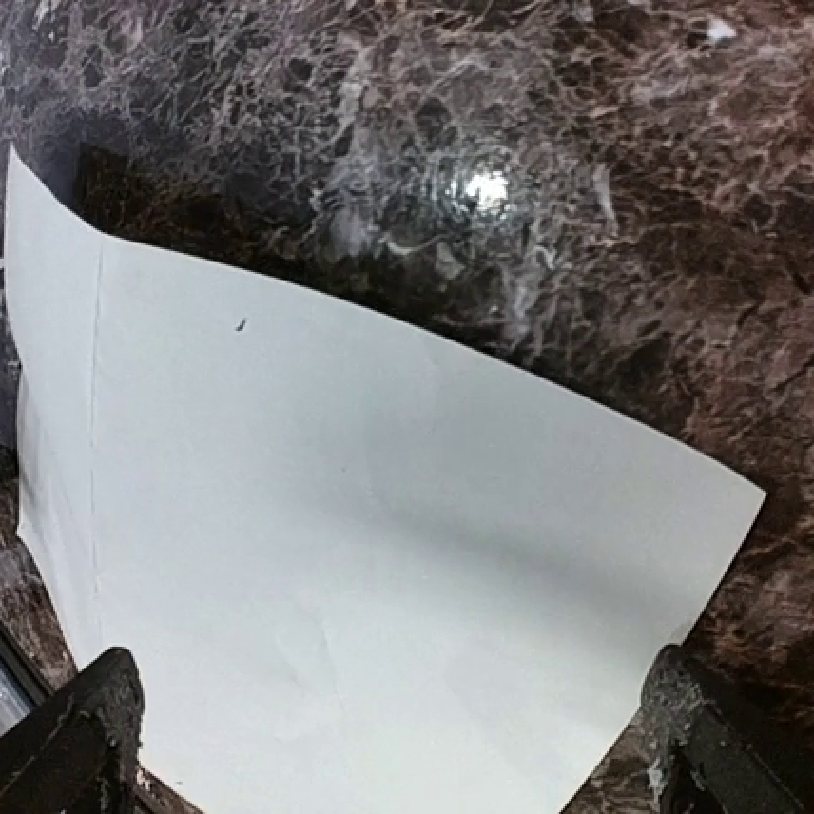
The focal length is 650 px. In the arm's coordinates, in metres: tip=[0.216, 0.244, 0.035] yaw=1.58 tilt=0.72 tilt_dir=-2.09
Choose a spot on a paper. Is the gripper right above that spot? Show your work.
Paper: at (394, 571)
Where the gripper would land: (479, 623)
Error right in the image ~ -0.020 m
Error up in the image ~ 0.006 m
Image right, in the arm's axes = (cos(yaw), sin(yaw)) = (cos(1.58), sin(1.58)) = (-0.009, 1.000)
Image up, in the arm's axes = (-sin(yaw), cos(yaw)) = (-1.000, -0.009)
Move = error right * image right + error up * image up = -0.020 * (-0.009, 1.000) + 0.006 * (-1.000, -0.009) = (-0.006, -0.020) m
Target = tip + move = (0.216, 0.244) + (-0.006, -0.020) = (0.210, 0.224) m
Distance to move = sqrt((-0.006)**2 + (-0.020)**2) = 0.021 m
Lined up (within 0.02 m)? 0.021 >= 0.02, so no
